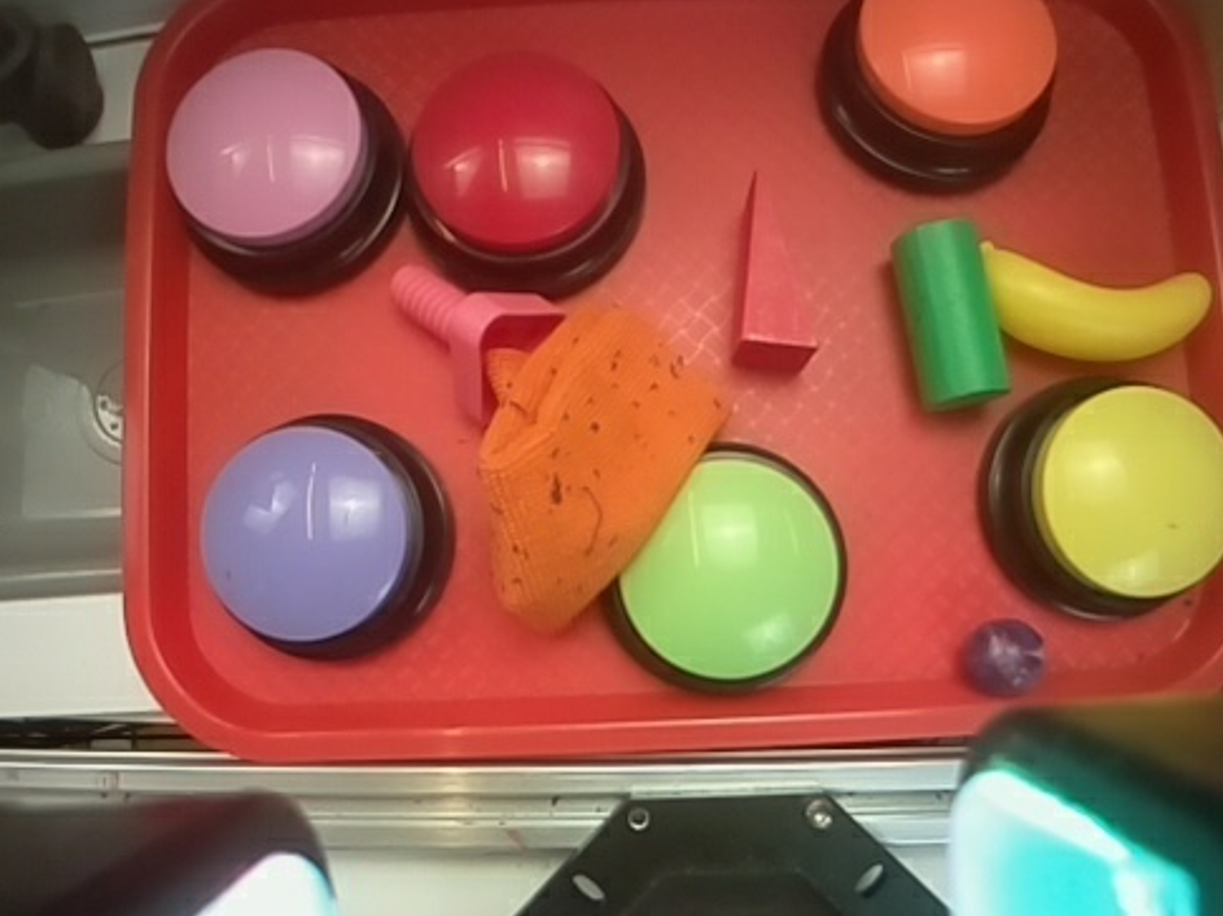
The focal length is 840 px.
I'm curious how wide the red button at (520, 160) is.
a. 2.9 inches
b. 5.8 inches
a.
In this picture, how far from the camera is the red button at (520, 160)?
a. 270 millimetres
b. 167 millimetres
a.
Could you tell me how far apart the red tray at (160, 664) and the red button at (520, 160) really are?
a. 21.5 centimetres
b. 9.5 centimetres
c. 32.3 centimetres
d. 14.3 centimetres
a.
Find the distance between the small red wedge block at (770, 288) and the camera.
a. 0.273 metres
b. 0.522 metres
a.
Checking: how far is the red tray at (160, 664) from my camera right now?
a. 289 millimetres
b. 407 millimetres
a.
